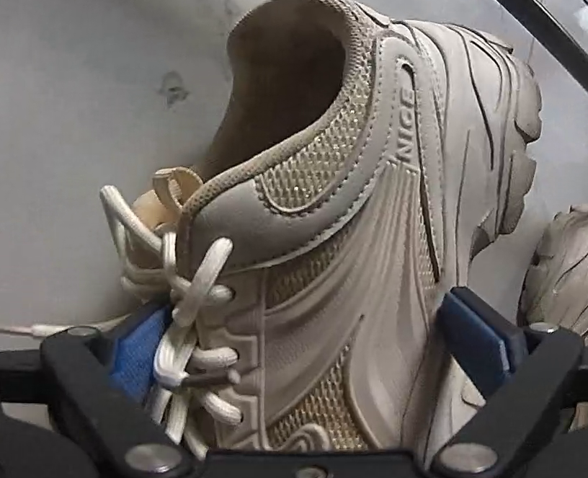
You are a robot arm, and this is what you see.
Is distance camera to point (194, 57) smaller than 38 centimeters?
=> Yes
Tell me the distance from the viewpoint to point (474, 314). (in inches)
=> 4.7 inches, roughly.
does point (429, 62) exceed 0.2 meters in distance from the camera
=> No
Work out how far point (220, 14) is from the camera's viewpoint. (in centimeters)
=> 21.3 centimeters or so.
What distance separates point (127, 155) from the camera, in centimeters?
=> Approximately 19.9 centimeters.
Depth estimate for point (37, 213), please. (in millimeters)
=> Looks like 184 millimeters.
